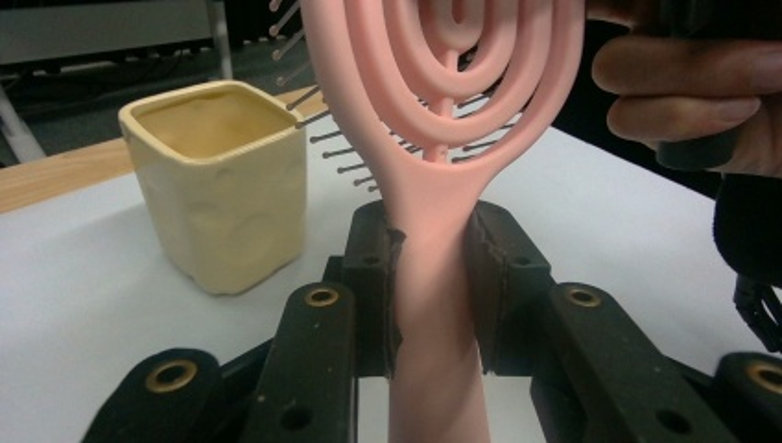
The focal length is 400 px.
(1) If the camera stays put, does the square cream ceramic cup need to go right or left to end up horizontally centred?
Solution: right
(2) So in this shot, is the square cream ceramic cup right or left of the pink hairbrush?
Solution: left
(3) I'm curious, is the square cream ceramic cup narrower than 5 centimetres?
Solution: no
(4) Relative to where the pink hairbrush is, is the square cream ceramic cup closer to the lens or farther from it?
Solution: farther
